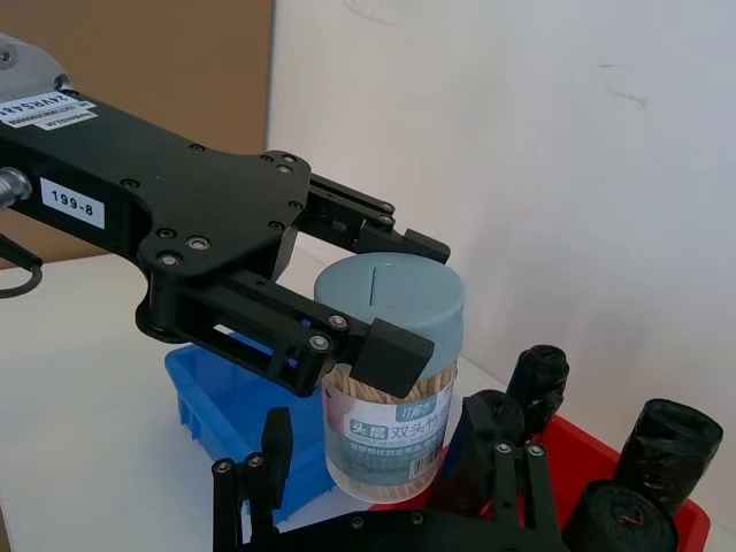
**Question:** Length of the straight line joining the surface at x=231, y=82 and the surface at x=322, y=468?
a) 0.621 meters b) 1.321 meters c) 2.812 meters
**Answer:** a

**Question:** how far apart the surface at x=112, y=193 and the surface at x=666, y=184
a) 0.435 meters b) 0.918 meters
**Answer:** a

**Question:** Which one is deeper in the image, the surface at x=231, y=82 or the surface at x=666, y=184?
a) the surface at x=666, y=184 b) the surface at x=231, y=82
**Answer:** b

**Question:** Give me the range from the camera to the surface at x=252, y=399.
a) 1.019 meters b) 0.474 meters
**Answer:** b

